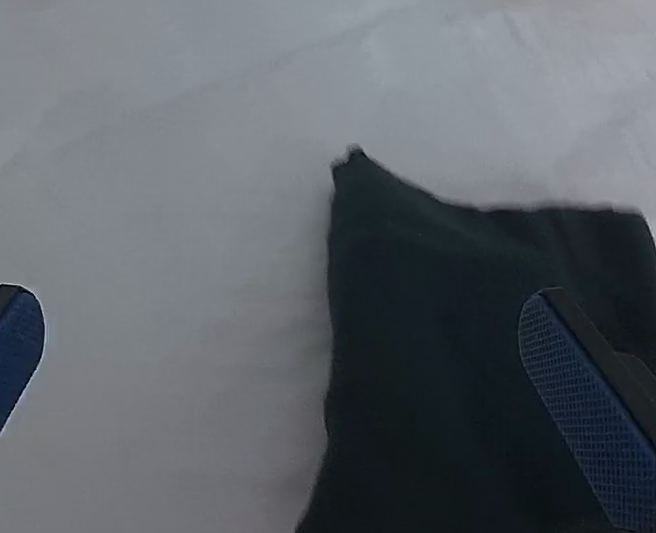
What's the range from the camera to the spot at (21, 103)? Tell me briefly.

The spot at (21, 103) has a depth from the camera of 25.5 inches.

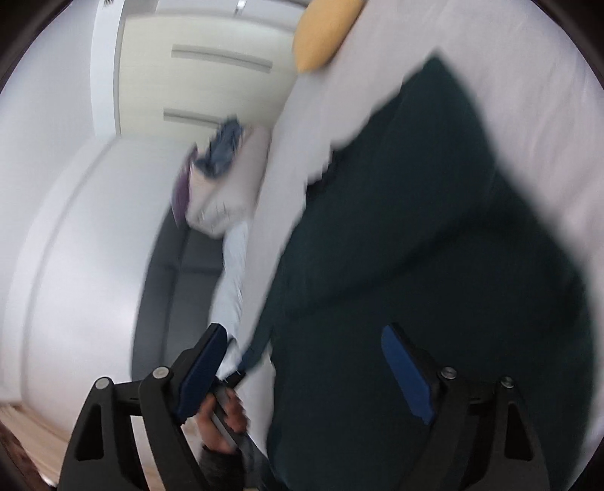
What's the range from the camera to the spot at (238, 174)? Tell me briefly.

The spot at (238, 174) has a depth from the camera of 45.7 inches.

